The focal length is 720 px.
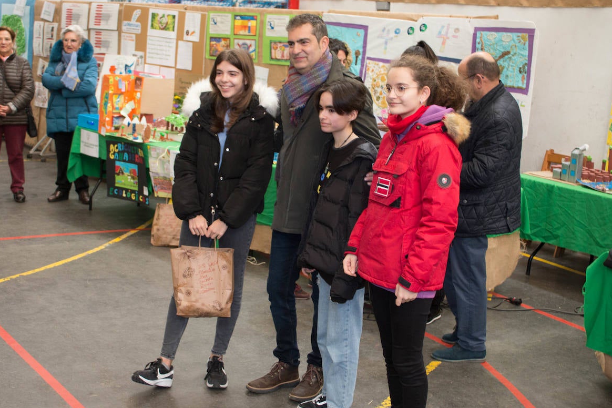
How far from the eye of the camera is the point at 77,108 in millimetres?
7815

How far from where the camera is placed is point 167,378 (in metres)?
3.73

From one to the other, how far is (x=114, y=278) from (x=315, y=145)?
2.73m

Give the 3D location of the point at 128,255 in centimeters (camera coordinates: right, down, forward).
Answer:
(-152, 44, 620)

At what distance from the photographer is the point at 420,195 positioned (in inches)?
113

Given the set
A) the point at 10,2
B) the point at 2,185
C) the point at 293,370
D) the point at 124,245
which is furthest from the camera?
the point at 10,2

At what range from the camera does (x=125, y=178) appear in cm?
709

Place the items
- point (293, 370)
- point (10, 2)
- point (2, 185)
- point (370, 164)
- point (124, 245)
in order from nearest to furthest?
point (370, 164) < point (293, 370) < point (124, 245) < point (2, 185) < point (10, 2)

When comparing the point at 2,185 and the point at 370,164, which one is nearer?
the point at 370,164

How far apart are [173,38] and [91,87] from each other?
174 centimetres

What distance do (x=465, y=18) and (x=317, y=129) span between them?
355cm

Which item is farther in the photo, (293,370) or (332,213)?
(293,370)

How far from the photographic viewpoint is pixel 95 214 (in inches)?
297

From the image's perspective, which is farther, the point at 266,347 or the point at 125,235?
the point at 125,235

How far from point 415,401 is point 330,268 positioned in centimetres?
66

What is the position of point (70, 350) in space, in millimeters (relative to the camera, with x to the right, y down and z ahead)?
(-1368, 851, 4207)

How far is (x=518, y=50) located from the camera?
20.3ft

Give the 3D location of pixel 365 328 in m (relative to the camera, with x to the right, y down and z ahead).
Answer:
(0.40, 0.84, 4.85)

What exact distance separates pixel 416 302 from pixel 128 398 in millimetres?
1666

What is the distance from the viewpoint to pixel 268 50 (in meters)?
8.21

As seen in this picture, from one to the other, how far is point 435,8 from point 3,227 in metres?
5.31

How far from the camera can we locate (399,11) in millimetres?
9058

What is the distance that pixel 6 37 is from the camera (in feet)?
24.5
